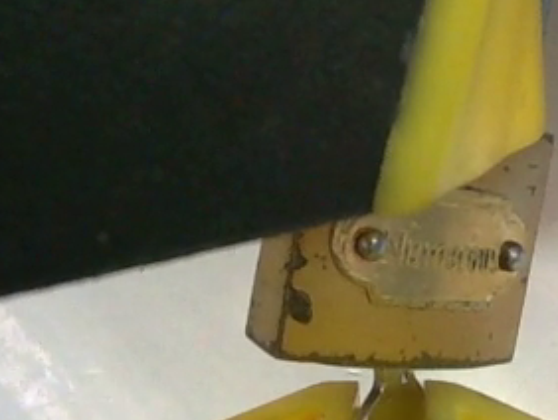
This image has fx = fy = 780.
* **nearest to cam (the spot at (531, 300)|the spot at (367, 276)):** the spot at (367, 276)
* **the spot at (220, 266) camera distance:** 12 centimeters
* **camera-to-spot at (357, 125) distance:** 4 centimeters
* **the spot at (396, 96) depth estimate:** 4 centimeters
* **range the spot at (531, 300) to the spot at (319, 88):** 8 centimeters
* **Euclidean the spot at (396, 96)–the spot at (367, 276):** 4 centimeters
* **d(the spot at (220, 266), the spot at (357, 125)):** 8 centimeters
